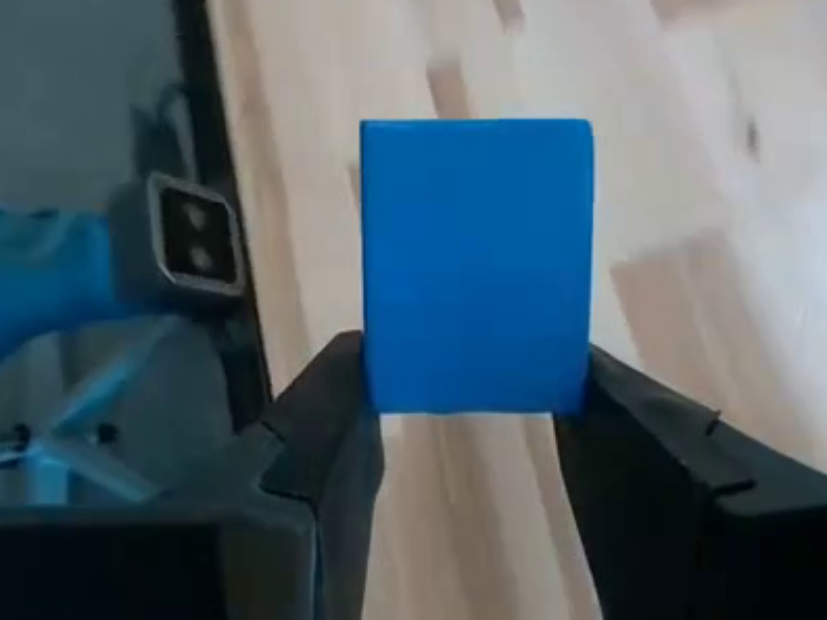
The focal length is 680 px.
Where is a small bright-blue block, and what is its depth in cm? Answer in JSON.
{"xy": [473, 184], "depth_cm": 8.6}
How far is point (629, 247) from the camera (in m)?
0.23
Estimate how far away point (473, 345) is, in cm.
8.9
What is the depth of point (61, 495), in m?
1.25
